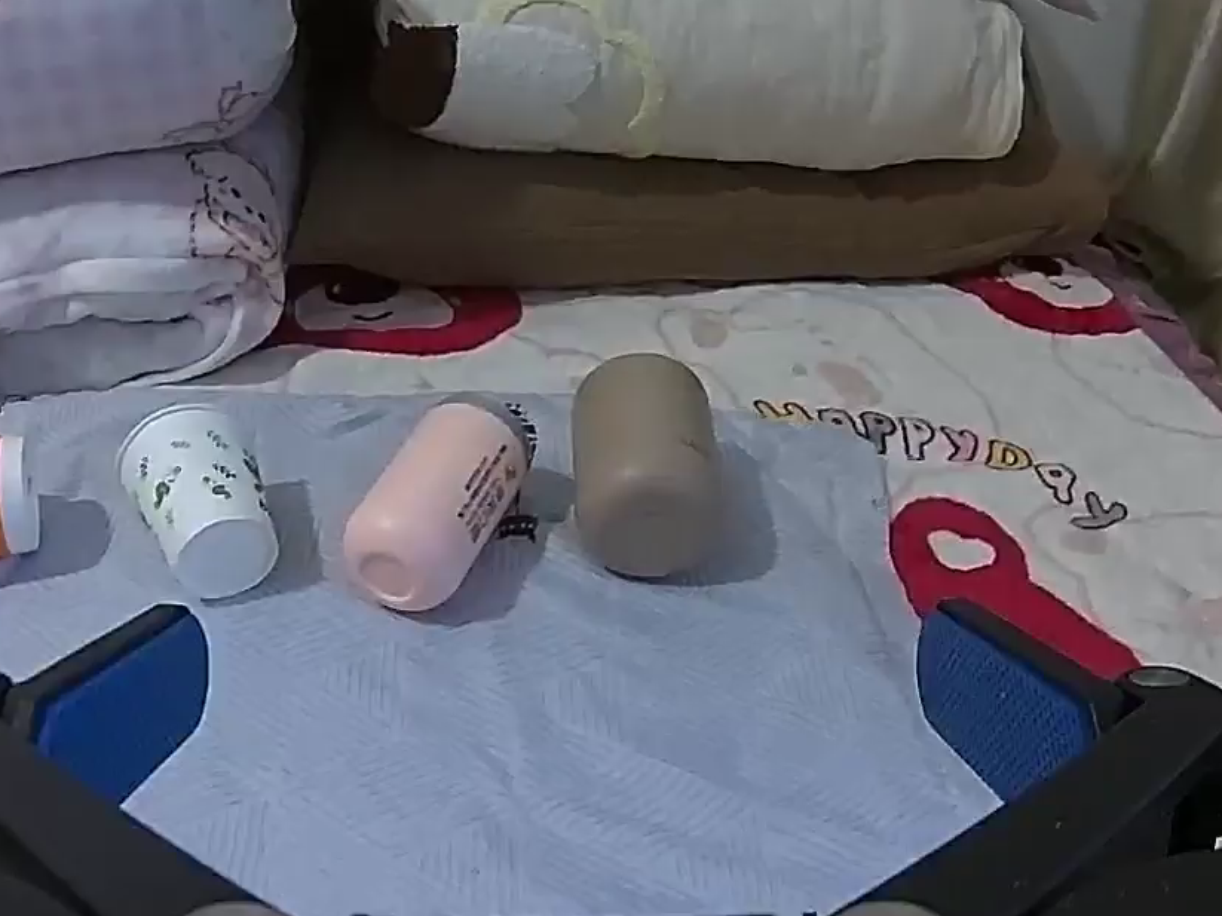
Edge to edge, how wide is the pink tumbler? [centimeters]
6.1 cm
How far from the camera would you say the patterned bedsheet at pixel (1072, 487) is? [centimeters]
68.3 cm
